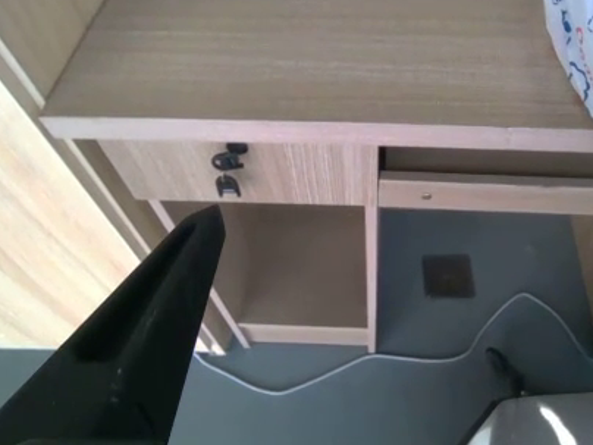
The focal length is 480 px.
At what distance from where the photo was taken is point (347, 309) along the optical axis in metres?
0.983

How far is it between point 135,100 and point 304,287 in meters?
0.607

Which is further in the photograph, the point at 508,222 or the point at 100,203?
the point at 508,222

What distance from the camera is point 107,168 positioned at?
1.975 ft

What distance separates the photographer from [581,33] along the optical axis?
37.9cm

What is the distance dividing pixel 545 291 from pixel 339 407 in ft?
1.819

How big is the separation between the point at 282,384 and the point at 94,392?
3.303ft

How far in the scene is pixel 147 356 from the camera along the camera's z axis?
0.092m

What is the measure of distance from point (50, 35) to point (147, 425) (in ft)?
1.746

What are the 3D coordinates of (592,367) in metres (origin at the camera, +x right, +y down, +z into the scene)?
(0.652, 0.322, 0.966)

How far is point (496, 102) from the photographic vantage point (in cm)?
45.5

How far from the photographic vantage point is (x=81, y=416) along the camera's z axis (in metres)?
0.077

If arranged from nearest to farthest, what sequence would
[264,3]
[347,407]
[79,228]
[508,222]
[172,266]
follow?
[172,266] → [264,3] → [79,228] → [347,407] → [508,222]

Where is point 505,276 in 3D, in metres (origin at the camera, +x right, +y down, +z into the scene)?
(0.506, 0.133, 1.097)

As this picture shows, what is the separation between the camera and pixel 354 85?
0.480 meters

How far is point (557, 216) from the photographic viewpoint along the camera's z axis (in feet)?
3.825

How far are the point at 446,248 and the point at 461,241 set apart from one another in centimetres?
4.4

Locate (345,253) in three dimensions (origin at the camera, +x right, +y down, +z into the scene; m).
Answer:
(0.111, 0.070, 1.048)

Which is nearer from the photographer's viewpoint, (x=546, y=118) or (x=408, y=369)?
(x=546, y=118)

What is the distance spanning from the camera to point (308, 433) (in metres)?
0.971

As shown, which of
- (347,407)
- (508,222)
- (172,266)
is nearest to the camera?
(172,266)

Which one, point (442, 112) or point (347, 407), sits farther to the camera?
point (347, 407)

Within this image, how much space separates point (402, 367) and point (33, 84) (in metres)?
0.838
